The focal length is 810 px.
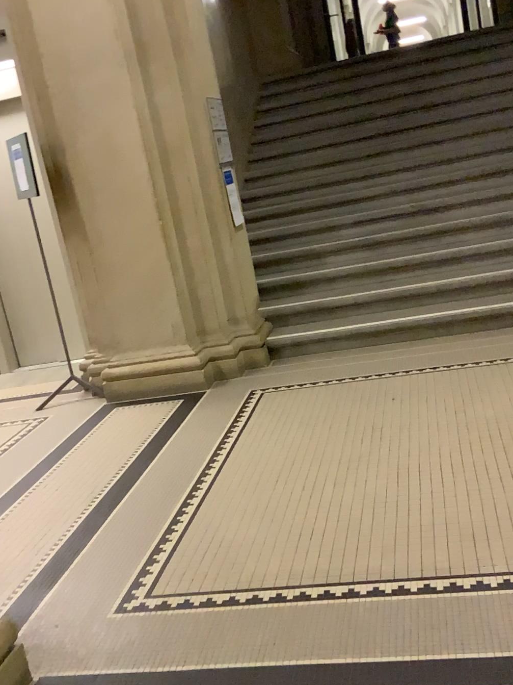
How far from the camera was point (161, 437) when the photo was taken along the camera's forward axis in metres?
4.51

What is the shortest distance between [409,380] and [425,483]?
145 centimetres

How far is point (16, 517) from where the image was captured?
3731 mm

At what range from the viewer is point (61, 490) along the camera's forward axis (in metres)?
3.97

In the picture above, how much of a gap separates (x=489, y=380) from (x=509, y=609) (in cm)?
222

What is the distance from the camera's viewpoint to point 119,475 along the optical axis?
13.2 feet

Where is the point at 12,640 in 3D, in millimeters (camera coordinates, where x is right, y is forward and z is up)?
(-732, 2441, -893)

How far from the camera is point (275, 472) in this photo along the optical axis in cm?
372

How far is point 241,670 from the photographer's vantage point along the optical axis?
2319 millimetres

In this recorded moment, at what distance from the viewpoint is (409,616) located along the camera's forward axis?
240 centimetres

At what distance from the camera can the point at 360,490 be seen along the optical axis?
333 cm

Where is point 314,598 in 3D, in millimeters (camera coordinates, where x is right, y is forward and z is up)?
(184, 2598, -813)

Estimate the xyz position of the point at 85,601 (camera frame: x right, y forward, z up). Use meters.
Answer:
(-0.60, 2.84, -0.91)

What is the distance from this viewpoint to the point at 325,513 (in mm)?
3187
